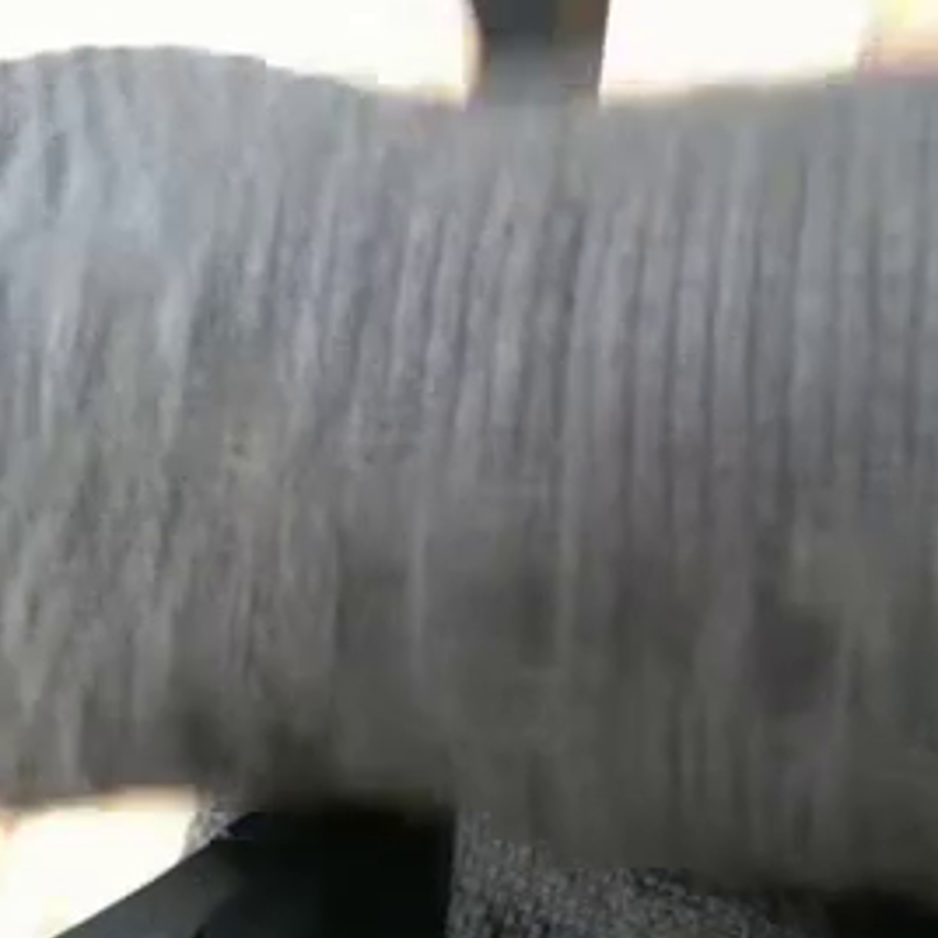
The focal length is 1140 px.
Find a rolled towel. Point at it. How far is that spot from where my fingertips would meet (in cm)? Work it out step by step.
Where the fingertips would meet: at (660, 754), depth ≈ 11.0 cm
Rolled towel: at (827, 516), depth ≈ 5.9 cm
Forward = object depth - fingertip depth = 5.9 - 11.0 = -5.1 cm
Right of the fingertips ≈ 0.4 cm
Down from the fingertips ≈ -2.1 cm
Total distance = sqrt(forward^2 + right^2 + down^2) = sqrt((-5.1)^2 + 0.4^2 + (-2.1)^2) = 5.5 cm
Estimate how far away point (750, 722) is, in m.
0.06
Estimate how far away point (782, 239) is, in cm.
6.1
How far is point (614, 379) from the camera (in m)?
0.06
